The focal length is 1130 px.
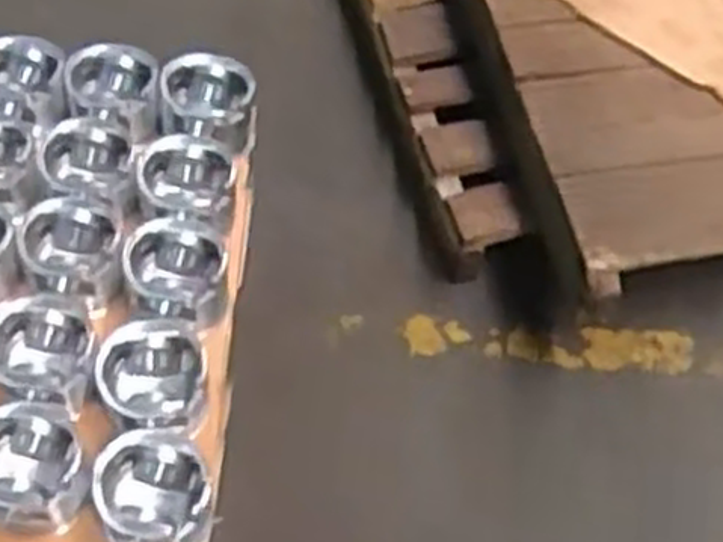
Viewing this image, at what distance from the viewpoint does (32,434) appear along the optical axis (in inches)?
44.23

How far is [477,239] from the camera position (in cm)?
159.4

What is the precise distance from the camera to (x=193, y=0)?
2.212 meters

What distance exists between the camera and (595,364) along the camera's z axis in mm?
1601

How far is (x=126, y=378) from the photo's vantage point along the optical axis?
119.0cm

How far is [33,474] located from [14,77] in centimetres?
55.0

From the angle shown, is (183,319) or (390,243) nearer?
(183,319)

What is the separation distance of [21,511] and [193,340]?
25.4 cm

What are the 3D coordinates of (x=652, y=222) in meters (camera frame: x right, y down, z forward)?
(0.372, -0.062, 1.472)

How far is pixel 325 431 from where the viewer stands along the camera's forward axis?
1532 millimetres

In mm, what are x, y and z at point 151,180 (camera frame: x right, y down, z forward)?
(-248, -107, 1320)

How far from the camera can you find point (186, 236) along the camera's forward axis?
1263 millimetres

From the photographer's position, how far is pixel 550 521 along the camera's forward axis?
58.02 inches

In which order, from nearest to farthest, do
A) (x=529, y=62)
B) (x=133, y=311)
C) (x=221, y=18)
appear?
(x=133, y=311) < (x=529, y=62) < (x=221, y=18)

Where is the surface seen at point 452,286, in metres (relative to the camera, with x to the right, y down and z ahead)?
(0.129, 0.021, 1.625)

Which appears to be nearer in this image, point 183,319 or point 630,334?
point 183,319

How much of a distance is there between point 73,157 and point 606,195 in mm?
685

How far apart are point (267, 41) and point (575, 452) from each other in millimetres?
945

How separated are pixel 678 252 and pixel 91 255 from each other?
72.6 cm

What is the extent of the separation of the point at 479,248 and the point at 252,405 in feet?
1.258

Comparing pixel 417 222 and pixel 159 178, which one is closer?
pixel 159 178

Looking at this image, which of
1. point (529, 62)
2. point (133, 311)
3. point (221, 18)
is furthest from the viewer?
point (221, 18)

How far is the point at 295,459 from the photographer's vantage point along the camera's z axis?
1.512 metres
